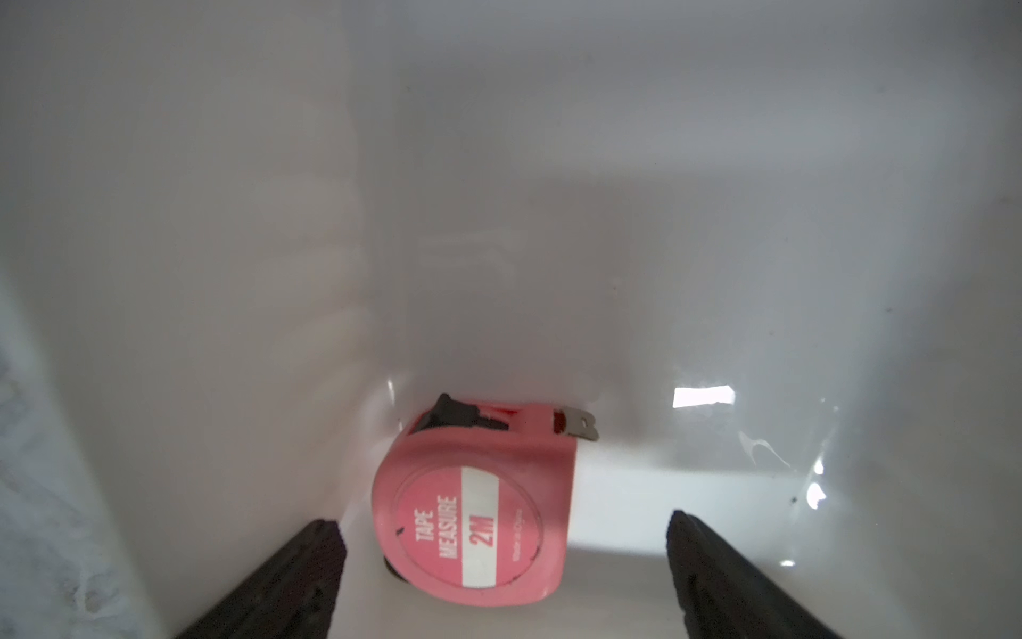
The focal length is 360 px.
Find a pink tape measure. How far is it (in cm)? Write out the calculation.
Pixel: (477, 471)
Edge pixels: (378, 469), (568, 519)
Size in the image = √((568 - 378)² + (519 - 469)²) = 196 px
True size ≈ 5.3 cm
Distance = focal length × true size / size in the image = 360 × 5.3 / 196 = 9.7 cm
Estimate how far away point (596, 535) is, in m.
0.125
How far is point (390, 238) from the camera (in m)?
0.098
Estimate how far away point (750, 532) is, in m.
0.116
